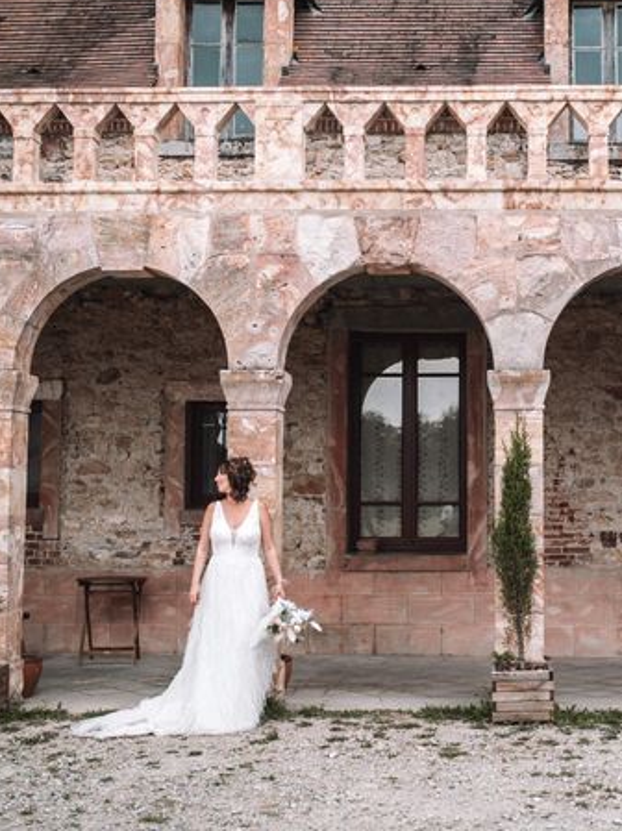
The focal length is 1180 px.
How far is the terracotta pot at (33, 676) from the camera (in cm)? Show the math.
Endpoints: (32, 654), (28, 698)
Actual span ≈ 31.6 cm
Span in pixels = √((32 - 28)² + (698 - 654)²) = 44 px
Distance = focal length × actual span / span in pixels = 1180 × 31.6 / 44 = 847.5 cm
